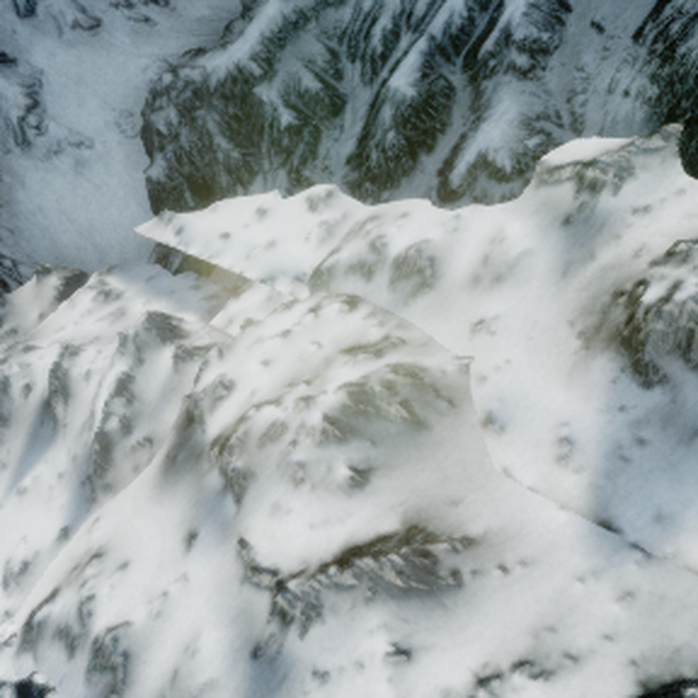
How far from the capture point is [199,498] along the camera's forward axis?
8260 mm

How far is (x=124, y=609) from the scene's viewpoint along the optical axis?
780 cm

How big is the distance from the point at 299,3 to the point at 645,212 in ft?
22.4

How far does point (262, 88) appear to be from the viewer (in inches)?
455

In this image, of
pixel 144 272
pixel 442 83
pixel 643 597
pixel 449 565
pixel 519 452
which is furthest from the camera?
pixel 144 272

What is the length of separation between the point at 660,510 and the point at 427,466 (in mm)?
2059

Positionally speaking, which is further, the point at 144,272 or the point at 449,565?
the point at 144,272

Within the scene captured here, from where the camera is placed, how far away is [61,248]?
1338 centimetres

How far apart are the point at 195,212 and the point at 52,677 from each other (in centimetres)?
686

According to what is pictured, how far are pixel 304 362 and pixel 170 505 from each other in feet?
6.95

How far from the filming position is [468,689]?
5536 mm

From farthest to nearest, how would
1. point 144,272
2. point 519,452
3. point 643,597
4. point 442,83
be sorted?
point 144,272 → point 442,83 → point 519,452 → point 643,597

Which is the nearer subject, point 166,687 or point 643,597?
point 643,597

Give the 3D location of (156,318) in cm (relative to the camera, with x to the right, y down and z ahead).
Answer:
(-253, -41, 1031)

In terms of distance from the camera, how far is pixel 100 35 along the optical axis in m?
13.7

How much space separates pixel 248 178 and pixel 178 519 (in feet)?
18.0

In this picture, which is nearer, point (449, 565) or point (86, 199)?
point (449, 565)

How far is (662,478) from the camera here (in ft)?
19.9

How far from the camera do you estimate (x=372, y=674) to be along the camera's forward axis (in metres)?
5.90

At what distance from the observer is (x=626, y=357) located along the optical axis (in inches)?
260

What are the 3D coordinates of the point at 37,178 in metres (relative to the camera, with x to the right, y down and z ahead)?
(-5.34, -2.96, 13.44)

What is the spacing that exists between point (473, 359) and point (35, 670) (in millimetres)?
5511

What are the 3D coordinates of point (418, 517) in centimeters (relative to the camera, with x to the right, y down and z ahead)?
(60, 145, 674)
